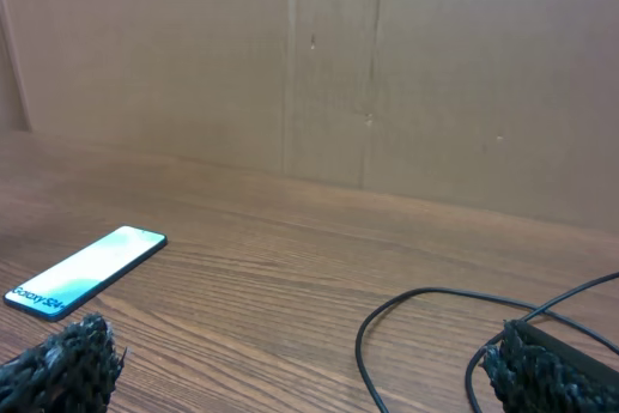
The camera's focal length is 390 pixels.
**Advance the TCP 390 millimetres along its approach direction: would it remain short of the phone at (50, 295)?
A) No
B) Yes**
A)

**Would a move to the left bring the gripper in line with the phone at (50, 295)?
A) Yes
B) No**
A)

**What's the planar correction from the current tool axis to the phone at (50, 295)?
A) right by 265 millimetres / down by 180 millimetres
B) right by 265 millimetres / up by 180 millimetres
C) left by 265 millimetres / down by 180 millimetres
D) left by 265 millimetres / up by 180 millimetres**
C)

